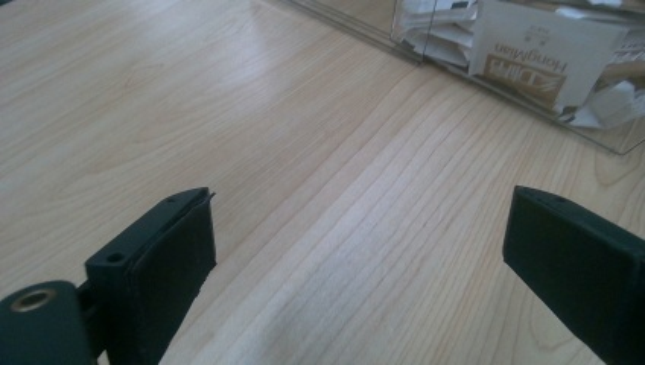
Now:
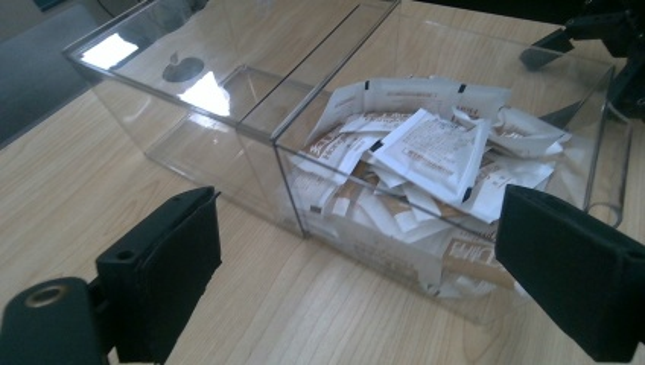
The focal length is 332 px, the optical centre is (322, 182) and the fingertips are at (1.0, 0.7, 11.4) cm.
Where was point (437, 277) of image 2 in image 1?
[586, 90]
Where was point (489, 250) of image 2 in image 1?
out of view
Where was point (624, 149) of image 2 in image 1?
out of view
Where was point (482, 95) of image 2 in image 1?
out of view
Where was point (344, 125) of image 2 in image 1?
out of view
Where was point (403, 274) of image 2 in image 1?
[539, 91]
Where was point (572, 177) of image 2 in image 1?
out of view
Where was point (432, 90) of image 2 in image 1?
out of view
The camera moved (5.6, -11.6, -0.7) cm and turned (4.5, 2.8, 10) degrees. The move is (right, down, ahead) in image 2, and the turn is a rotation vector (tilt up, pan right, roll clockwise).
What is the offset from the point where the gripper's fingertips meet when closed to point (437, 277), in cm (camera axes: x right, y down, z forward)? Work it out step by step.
Match in image 1: (586, 90)
Lens distortion: small
Corrected for the turn = (586, 90) rotated by (-4.5, -2.8, -10) degrees = (539, 80)
Disparity in y = 80 - 277 = -197 px
Pixels from centre = 80 - 182 = -102 px
Depth = (focal length × move down - pixels from centre × move ahead) / disparity = (332 × (-11.6) - (-102) × (-0.7)) / (-197) = (-3851.2 - 71.4) / (-197) = -3922.6 / (-197) = 19.9 cm
Right of the camera = (x - centre x) × depth / focal length = (437 - 322) × 19.9 / 332 = 6.9 cm
Down from the camera = (y - centre y) × depth / focal length = (277 - 182) × 19.9 / 332 = 5.7 cm
Offset = (right, down, depth) - fingertips = (6.9, 5.7, 19.9) - (1.0, 0.7, 11.4) = (5.9, 5.0, 8.5) cm
Between the fingers? no
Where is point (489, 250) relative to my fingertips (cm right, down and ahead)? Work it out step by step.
Match in image 1: out of view, so can't triangulate
Depth by eye ≈ 16.8 cm
Right of the camera = (x - centre x) × depth / focal length = (489 - 322) × 16.8 / 332 = 8.5 cm
Down from the camera = (y - centre y) × depth / focal length = (250 - 182) × 16.8 / 332 = 3.4 cm
Offset = (right, down, depth) - fingertips = (8.5, 3.4, 16.8) - (1.0, 0.7, 11.4) = (7.5, 2.7, 5.4) cm
Between the fingers? no
